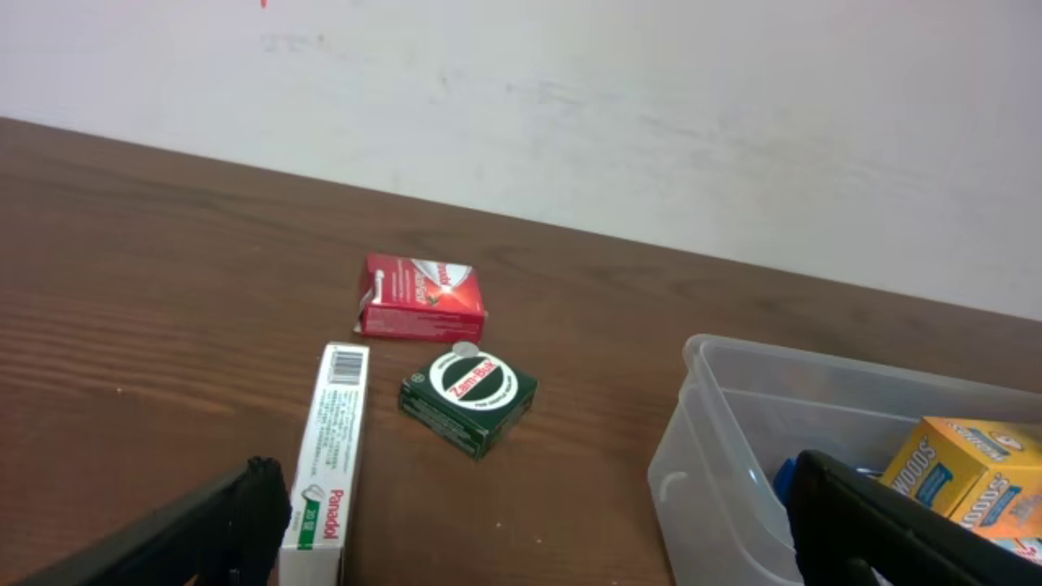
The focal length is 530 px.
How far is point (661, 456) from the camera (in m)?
0.31
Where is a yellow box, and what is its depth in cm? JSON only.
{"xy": [964, 469], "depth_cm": 28.5}
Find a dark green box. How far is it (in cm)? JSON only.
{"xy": [468, 396], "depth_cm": 31.9}
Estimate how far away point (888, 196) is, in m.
0.63
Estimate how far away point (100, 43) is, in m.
0.50
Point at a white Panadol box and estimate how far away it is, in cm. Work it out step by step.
Pixel: (328, 463)
Opposite edges: (298, 461), (356, 471)
Span in pixels = sqrt((356 - 298)^2 + (471 - 461)^2) = 59 px
Physical span ≈ 2.5 cm
Distance from the camera = focal length * physical span / span in pixels = 530 * 2.5 / 59 = 22.5 cm
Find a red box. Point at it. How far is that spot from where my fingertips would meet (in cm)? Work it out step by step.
Where the fingertips would meet: pixel (520, 482), depth ≈ 9.5 cm
Red box: pixel (420, 298), depth ≈ 38.3 cm
Ahead = object depth - fingertip depth = 38.3 - 9.5 = 28.8 cm
Right of the fingertips ≈ -7.5 cm
Down from the fingertips ≈ -3.1 cm
Total distance = sqrt(ahead^2 + right^2 + down^2) = sqrt(28.8^2 + (-7.5)^2 + (-3.1)^2) = 29.9 cm
